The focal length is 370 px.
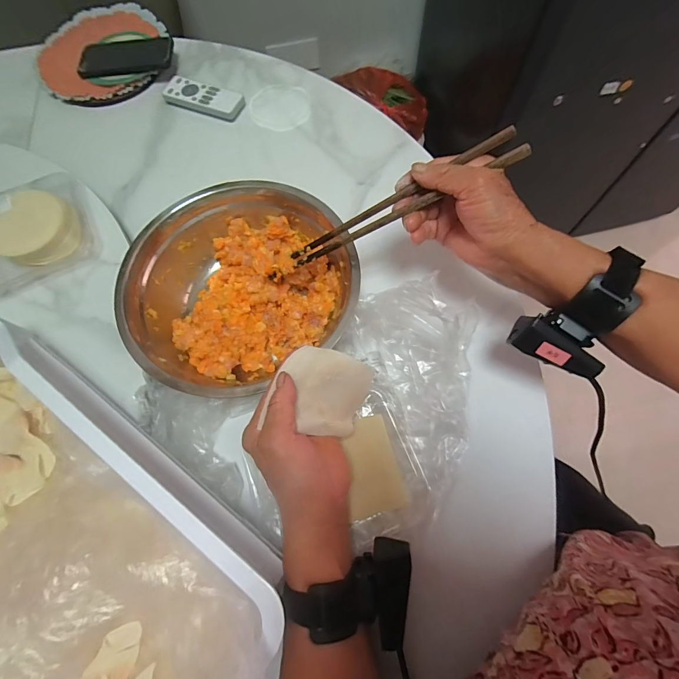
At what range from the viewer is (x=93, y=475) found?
0.300 metres

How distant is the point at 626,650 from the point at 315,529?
7.14 inches

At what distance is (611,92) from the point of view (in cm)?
76.8

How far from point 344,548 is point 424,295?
0.206 meters

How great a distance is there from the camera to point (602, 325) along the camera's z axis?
0.935 feet

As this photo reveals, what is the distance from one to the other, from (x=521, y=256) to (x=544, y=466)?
0.207 m

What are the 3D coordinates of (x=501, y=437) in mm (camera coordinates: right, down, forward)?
(165, 100, 375)

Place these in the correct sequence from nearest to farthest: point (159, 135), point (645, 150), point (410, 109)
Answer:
point (159, 135) → point (645, 150) → point (410, 109)

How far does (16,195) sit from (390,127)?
45.7 cm

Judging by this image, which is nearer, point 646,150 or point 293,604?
point 293,604

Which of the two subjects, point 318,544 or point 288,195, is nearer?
point 318,544

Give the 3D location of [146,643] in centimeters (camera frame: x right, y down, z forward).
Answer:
(-14.1, 22.1, 26.9)

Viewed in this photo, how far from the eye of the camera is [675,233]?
4.338 ft

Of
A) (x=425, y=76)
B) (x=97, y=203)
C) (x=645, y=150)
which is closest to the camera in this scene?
(x=97, y=203)

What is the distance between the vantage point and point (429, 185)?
11.96 inches

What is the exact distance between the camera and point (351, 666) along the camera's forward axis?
25.9 centimetres

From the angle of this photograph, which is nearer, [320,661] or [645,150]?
[320,661]

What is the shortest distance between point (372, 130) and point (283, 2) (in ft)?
3.045

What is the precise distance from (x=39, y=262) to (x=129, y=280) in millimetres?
134

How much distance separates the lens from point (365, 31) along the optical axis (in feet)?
3.904

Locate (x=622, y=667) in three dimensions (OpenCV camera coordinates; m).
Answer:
(0.138, 0.160, 0.180)

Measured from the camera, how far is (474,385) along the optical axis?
1.287 feet

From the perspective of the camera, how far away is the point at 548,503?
0.344m
